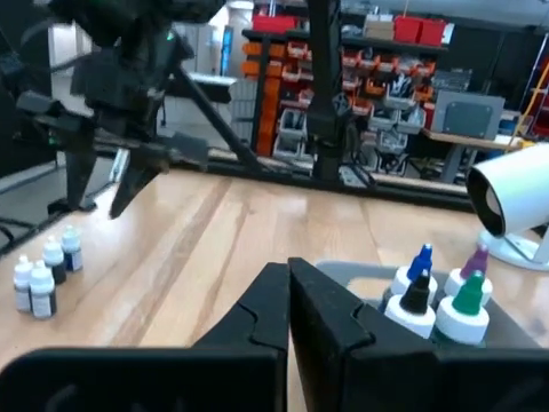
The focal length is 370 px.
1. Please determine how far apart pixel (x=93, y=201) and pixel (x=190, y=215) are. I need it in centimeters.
14.1 cm
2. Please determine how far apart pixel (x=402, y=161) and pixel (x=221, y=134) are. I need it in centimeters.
175.9 cm
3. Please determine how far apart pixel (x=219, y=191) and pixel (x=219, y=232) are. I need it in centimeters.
15.4 cm
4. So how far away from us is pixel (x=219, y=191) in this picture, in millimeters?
638 mm
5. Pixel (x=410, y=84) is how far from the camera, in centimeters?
211.6 cm
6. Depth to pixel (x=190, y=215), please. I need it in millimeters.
535 mm
